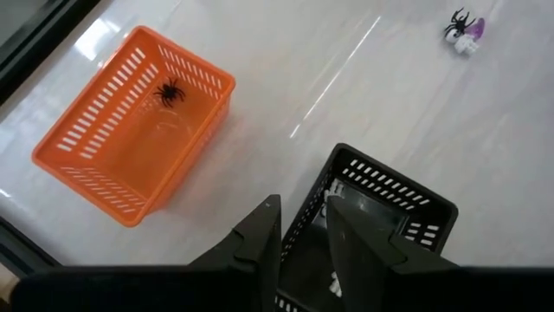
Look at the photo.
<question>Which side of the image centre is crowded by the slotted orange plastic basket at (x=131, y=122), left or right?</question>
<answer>Left</answer>
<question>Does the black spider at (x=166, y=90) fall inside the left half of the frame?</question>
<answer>Yes</answer>
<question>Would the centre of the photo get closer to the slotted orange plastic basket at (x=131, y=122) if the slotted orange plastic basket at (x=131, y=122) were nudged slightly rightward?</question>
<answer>Yes</answer>
